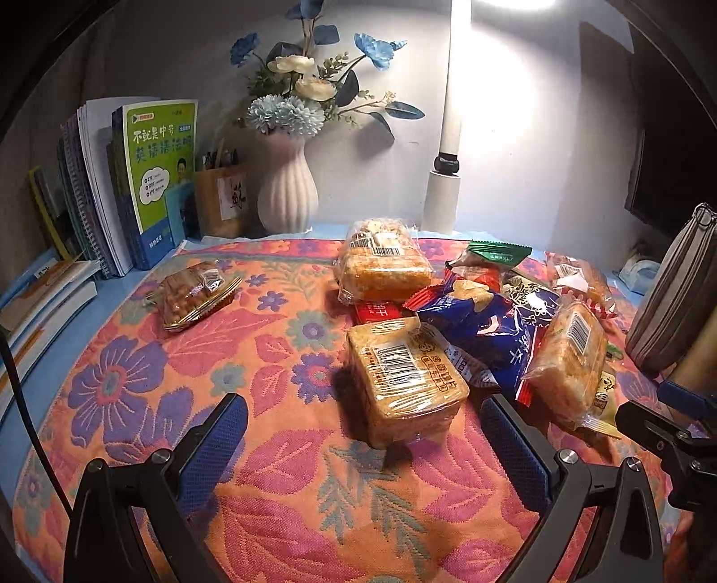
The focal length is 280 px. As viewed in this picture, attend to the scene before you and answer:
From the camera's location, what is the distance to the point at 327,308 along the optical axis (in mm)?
254

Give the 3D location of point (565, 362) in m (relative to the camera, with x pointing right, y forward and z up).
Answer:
(0.122, 0.129, -0.027)

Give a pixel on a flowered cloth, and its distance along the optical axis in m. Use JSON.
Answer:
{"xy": [134, 368], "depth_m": 0.169}

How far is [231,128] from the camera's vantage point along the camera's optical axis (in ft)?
1.174

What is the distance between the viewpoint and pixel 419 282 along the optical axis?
0.771 ft

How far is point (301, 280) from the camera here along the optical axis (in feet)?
0.954

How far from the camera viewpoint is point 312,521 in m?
0.111

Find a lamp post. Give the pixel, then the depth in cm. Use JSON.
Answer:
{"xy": [443, 197], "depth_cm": 35.1}

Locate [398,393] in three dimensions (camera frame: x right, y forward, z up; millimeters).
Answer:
(20, 138, -40)

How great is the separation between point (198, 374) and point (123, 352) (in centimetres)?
9.4

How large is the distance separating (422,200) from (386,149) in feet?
0.351

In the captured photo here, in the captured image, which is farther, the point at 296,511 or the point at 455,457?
the point at 455,457

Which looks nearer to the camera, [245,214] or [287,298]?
[287,298]

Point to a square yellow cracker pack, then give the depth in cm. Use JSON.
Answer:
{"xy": [403, 377], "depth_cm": 14.8}

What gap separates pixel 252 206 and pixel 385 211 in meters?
0.229

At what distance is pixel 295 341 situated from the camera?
216 millimetres

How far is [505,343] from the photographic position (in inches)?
6.20

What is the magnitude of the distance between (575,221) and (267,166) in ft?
1.876

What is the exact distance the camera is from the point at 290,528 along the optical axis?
0.105 meters

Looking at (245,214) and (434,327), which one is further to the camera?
(245,214)

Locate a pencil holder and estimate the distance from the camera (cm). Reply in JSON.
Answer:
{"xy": [219, 197], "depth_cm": 36.3}

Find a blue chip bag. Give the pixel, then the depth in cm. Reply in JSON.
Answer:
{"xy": [483, 328], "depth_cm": 16.8}
